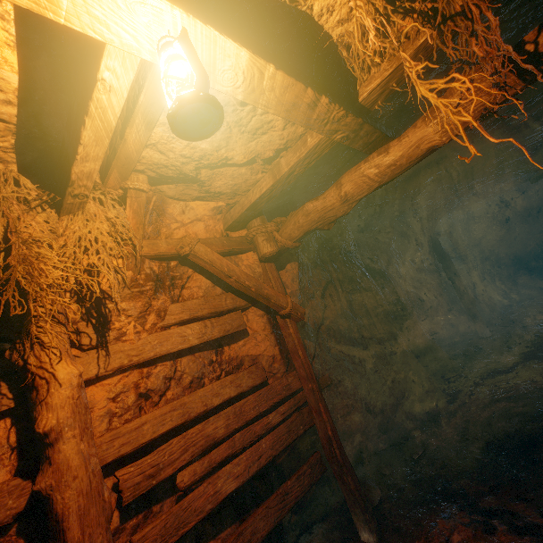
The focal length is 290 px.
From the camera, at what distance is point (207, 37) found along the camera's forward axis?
4.54ft

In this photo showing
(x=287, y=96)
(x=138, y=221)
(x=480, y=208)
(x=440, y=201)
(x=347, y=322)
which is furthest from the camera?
(x=480, y=208)

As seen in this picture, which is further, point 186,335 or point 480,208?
point 480,208

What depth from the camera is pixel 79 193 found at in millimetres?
2131

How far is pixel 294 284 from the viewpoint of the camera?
190 inches

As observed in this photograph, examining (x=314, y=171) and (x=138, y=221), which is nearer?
(x=138, y=221)

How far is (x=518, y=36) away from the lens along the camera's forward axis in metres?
3.10

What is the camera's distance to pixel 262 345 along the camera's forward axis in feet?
13.4

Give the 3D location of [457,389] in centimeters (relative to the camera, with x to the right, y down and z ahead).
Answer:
(409, 260, 628)

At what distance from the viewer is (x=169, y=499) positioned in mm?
2723

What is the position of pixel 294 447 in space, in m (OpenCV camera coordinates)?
(0.34, 2.59, 4.20)

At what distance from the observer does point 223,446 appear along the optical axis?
297 cm

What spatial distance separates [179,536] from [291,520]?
210 centimetres

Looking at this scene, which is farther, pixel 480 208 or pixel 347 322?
pixel 480 208

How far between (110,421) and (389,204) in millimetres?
6618

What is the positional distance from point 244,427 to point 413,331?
5.50 metres

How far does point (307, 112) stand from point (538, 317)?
1156cm

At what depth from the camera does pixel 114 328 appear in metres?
2.72

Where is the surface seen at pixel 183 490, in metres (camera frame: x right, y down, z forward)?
(-0.80, 1.99, 2.60)

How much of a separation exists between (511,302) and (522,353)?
7.96 metres

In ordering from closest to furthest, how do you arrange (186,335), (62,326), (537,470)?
(62,326) → (186,335) → (537,470)

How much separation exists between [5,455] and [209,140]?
117 inches

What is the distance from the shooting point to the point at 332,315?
570cm
